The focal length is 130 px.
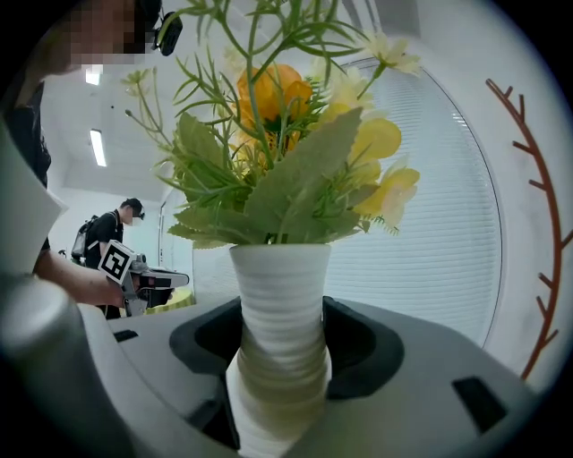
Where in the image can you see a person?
(111, 237)

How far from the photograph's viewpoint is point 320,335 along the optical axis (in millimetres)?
80

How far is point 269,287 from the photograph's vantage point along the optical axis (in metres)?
0.071

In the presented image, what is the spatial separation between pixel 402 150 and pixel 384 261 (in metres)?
0.393

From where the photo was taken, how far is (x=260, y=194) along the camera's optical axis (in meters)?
0.071

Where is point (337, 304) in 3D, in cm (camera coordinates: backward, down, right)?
(-8.2, 5.3, 3.4)

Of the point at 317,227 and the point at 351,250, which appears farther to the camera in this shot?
the point at 351,250

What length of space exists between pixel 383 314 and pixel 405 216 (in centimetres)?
44.6

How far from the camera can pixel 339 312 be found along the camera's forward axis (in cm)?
7.4

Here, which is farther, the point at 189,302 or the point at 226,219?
the point at 189,302

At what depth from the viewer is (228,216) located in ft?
0.249

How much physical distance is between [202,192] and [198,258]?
1334mm

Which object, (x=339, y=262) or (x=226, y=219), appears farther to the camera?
(x=339, y=262)

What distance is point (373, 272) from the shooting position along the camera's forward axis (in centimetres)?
40.0

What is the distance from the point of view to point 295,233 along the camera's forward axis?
0.268ft

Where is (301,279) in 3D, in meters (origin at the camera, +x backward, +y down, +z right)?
(-0.073, 0.029, 0.008)

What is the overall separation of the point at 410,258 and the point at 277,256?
0.486 metres

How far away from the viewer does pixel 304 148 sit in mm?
65
